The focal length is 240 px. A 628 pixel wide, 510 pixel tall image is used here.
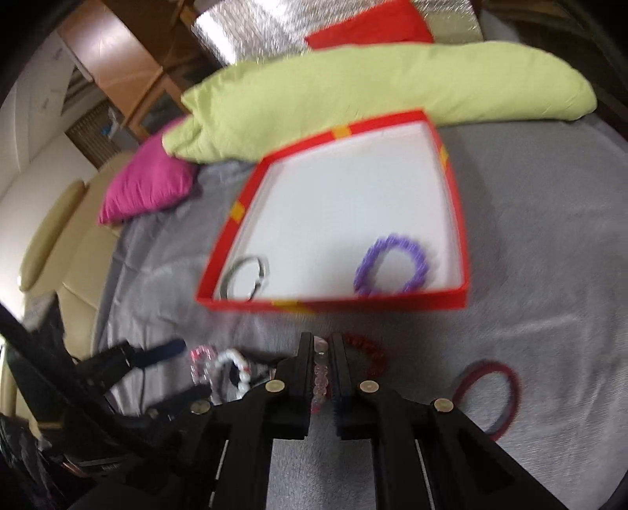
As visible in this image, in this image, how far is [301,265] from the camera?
0.227 metres

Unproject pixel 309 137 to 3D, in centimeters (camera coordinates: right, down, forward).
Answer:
(-1.4, -21.3, 32.4)

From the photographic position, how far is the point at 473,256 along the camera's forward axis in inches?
6.03

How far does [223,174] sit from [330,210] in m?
0.389

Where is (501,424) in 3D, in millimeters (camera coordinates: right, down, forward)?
(106, 85, 89)

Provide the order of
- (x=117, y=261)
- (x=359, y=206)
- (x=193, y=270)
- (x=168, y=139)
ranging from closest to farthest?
(x=359, y=206), (x=193, y=270), (x=168, y=139), (x=117, y=261)

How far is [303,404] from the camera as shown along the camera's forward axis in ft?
0.234

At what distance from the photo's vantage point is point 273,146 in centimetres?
38.0

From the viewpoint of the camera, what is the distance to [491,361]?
11.2 cm

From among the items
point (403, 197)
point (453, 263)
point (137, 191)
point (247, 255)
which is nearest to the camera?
point (453, 263)

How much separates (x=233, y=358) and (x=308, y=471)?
0.113 meters

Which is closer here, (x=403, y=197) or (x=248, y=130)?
(x=403, y=197)

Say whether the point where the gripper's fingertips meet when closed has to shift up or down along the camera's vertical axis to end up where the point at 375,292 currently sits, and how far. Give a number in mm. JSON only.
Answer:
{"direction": "up", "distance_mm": 25}

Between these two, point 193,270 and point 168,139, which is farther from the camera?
point 168,139

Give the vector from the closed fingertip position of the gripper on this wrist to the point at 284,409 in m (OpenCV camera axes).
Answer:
(-0.012, 0.008, -0.058)

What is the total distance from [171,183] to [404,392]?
24.50 inches

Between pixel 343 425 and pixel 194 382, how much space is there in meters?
0.222

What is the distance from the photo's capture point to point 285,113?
0.325m

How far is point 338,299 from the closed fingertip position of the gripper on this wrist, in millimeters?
38

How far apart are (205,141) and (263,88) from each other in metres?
0.173

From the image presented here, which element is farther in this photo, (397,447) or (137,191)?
(137,191)

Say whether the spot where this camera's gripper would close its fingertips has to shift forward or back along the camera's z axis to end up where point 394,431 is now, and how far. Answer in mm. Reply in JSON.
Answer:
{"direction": "back", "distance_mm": 75}

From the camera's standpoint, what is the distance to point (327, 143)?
12.72 inches

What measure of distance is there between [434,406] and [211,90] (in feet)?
2.030

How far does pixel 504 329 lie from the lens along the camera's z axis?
4.62 inches

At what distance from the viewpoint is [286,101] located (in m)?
0.308

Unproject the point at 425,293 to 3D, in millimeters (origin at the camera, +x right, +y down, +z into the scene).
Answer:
(62, 9, 130)
